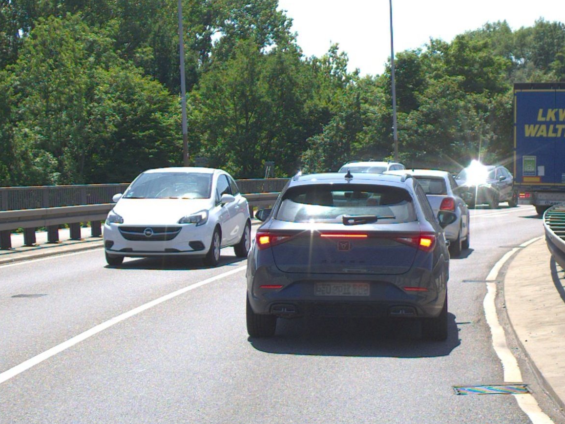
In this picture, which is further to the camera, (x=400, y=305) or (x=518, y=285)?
(x=518, y=285)

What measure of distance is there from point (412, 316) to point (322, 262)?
0.83 meters

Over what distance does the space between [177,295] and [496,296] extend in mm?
3651

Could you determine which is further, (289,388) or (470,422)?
(289,388)

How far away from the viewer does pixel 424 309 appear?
13.2 metres

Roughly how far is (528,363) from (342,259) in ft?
5.50

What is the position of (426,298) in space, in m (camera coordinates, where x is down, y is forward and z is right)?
(0.68, 13.33, 1.14)

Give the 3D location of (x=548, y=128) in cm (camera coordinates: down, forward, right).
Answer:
(-248, 4984, 792)

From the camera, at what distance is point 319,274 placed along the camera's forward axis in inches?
520

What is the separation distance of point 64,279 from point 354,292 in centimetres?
919

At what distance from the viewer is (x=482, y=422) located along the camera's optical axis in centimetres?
984

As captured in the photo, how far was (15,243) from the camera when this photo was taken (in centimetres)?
2820

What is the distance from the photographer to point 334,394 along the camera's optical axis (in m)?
11.1

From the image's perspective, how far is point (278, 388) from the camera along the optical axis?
37.5ft

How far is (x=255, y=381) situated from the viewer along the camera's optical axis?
11.7 meters

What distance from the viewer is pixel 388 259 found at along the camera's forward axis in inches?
521

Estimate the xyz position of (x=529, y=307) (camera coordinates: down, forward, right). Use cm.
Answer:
(98, 1732, 255)

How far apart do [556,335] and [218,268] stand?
10.4 m

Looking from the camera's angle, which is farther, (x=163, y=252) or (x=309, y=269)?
(x=163, y=252)

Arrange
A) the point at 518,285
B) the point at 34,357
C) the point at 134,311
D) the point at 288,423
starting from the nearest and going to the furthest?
the point at 288,423 → the point at 34,357 → the point at 134,311 → the point at 518,285

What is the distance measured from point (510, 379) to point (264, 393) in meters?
1.89

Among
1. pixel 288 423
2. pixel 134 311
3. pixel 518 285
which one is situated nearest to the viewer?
pixel 288 423

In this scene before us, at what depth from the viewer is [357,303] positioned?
13.1 meters
